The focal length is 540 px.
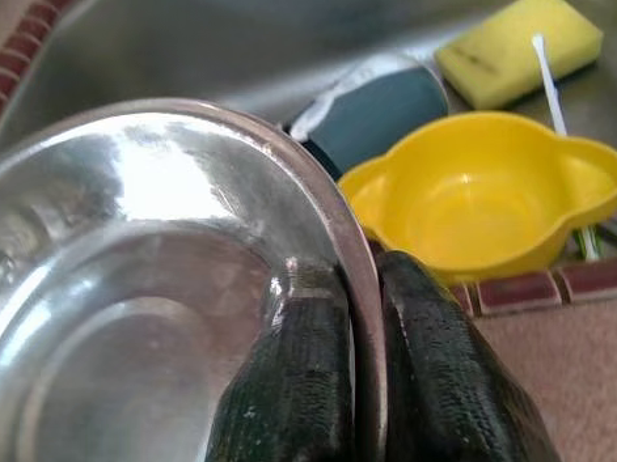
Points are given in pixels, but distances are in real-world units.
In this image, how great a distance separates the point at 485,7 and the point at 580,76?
0.303 ft

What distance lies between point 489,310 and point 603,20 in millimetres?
324

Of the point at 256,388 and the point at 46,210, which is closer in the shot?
the point at 256,388

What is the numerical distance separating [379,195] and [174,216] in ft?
0.518

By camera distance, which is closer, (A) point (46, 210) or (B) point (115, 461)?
(B) point (115, 461)

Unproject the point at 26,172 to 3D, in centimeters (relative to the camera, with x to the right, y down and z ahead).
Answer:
(-8.5, -1.8, 15.9)

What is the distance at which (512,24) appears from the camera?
36.8cm

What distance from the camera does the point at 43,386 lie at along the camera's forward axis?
162 millimetres

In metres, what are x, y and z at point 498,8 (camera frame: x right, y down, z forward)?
(0.142, -0.167, 0.390)

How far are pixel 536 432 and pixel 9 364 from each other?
162 mm

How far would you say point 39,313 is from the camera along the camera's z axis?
171 mm

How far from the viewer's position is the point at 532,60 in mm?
346

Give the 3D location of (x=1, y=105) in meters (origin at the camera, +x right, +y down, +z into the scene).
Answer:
(-0.174, -0.071, 0.298)

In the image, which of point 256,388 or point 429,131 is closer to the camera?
point 256,388

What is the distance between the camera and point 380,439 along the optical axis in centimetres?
7.3

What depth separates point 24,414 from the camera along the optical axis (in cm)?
15.9

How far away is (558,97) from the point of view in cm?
34.3

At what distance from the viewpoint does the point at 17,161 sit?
15.7 cm

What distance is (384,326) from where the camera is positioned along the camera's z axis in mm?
82

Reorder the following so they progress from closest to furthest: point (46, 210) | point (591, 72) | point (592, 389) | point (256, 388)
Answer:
1. point (256, 388)
2. point (592, 389)
3. point (46, 210)
4. point (591, 72)

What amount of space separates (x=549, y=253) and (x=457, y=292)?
134 mm

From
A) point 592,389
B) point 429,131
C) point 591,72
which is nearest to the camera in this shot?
point 592,389

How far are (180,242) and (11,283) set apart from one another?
0.193ft
